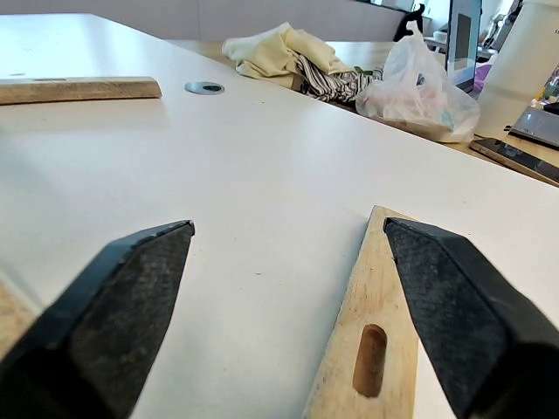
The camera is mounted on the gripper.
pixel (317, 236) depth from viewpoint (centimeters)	19.4
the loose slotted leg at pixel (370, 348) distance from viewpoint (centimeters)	11.8
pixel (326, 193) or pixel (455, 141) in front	pixel (326, 193)
